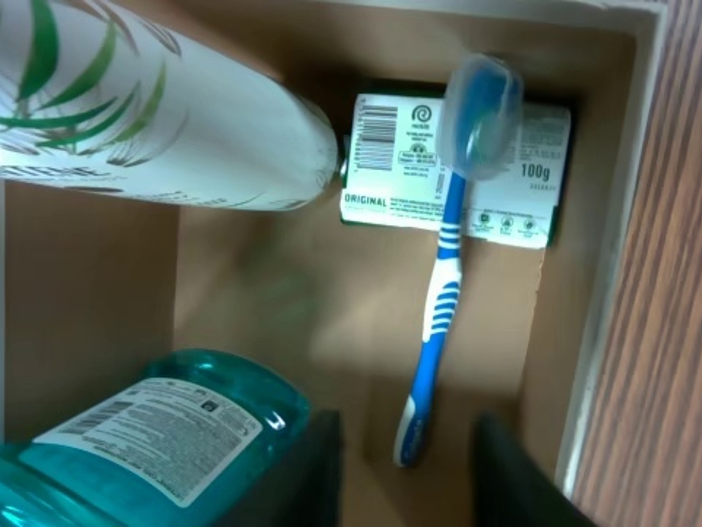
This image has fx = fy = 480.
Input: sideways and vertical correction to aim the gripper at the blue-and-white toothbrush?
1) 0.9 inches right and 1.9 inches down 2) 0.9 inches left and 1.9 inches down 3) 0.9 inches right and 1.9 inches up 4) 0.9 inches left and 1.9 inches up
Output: 3) 0.9 inches right and 1.9 inches up
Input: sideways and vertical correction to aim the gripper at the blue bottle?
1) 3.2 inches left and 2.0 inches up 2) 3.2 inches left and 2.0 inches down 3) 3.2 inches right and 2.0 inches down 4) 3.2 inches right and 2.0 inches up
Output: 2) 3.2 inches left and 2.0 inches down
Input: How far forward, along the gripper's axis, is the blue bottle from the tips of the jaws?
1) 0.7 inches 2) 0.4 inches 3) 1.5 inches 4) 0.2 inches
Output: 3) 1.5 inches
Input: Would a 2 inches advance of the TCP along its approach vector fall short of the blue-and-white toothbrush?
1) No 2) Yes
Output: 2) Yes
